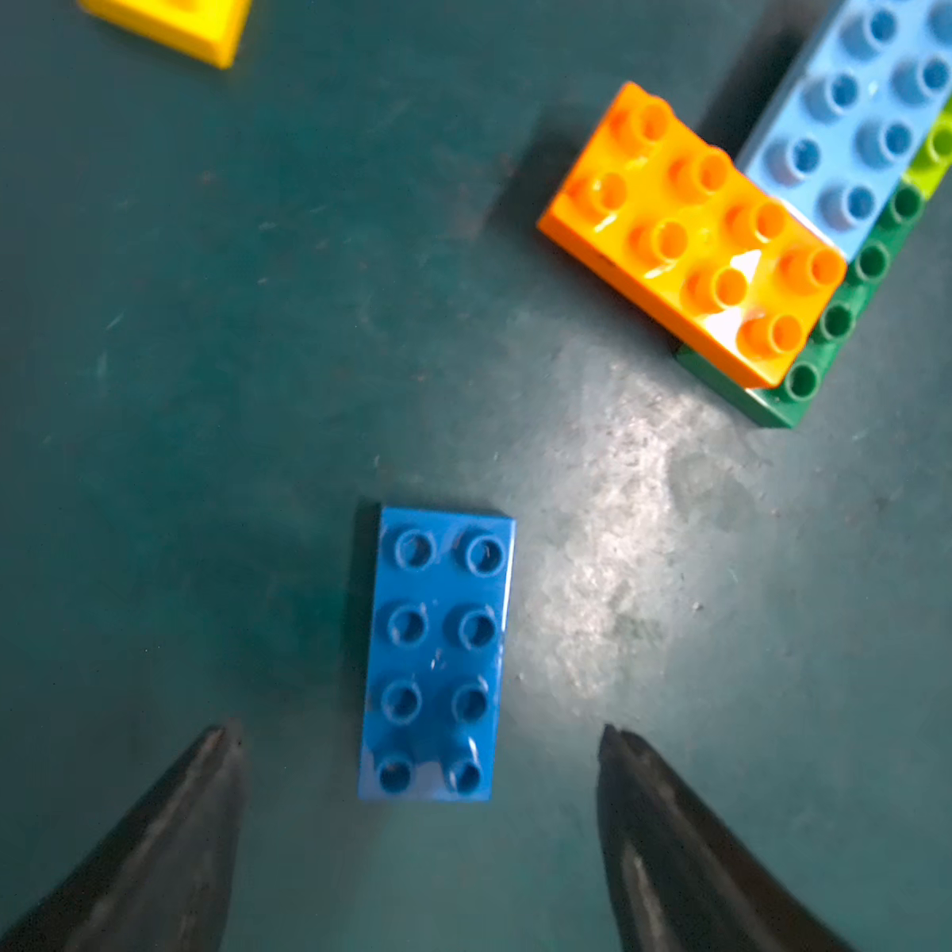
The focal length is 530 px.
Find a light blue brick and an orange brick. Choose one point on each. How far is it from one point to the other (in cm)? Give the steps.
Light blue brick: pixel (873, 77), depth ≈ 12.0 cm
Orange brick: pixel (656, 213), depth ≈ 11.6 cm
Difference across the image ≈ 6.0 cm
Depth difference = 12.0 - 11.6 = 0.4 cm
Total distance = sqrt(difference across the image^2 + depth difference^2) = sqrt(6.0^2 + 0.4^2) = 6.0 cm
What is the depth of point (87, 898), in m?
0.06
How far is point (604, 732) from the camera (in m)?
0.13
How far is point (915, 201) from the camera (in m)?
0.13
